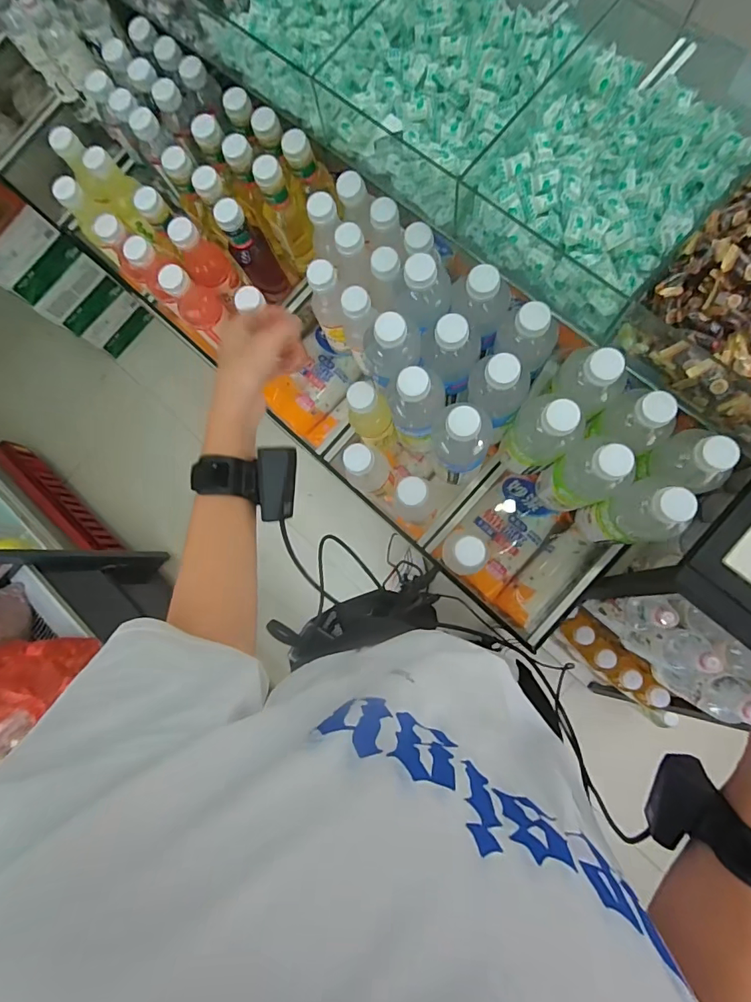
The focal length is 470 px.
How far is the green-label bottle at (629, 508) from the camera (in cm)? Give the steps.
Edges: (574, 518), (697, 507)
Actual size ≈ 16.2 cm
Size in pixels = √((697 - 574)² + (518 - 507)²) = 123 px
Distance from the camera = focal length × actual size / size in pixels = 470 × 16.2 / 123 = 61.9 cm
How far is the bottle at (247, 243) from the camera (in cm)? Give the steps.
Edges: (220, 200), (283, 301)
Actual size ≈ 19.9 cm
Size in pixels = √((283 - 220)² + (301 - 200)²) = 119 px
Distance from the camera = focal length × actual size / size in pixels = 470 × 19.9 / 119 = 78.6 cm
